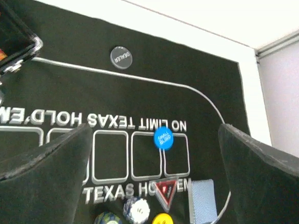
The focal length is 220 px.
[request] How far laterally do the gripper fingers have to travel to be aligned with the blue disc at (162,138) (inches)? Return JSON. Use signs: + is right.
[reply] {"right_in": 0.6}
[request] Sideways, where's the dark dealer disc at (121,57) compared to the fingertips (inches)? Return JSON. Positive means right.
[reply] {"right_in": -3.0}
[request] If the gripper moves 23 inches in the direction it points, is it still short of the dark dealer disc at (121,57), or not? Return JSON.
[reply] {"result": false}
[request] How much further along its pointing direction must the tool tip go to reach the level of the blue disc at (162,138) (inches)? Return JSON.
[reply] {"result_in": 6.8}
